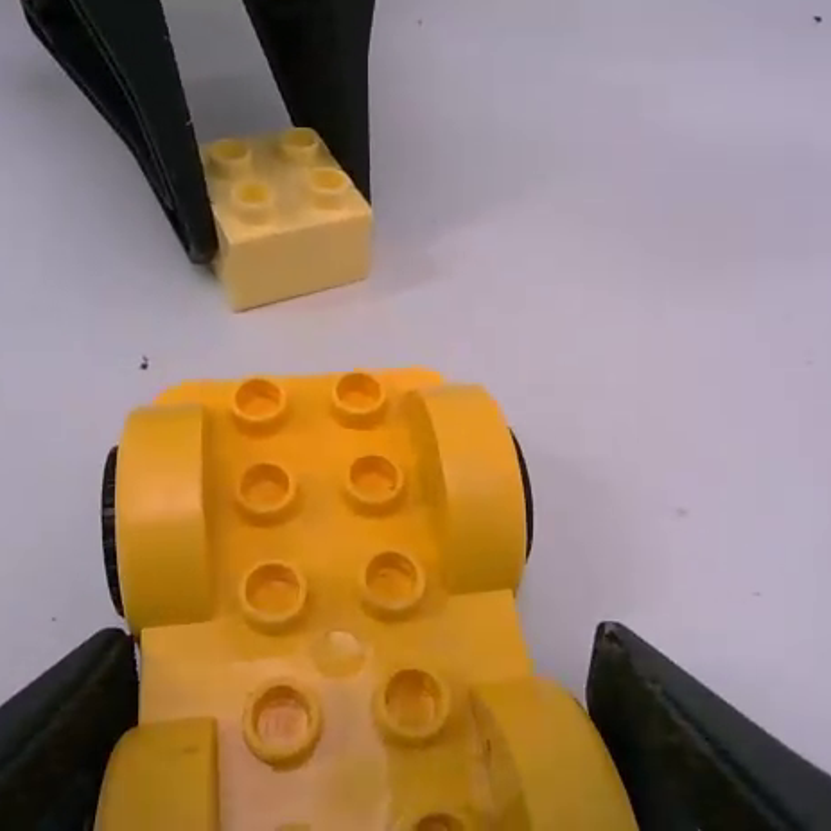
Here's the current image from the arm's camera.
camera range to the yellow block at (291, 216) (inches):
5.7
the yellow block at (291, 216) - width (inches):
1.3
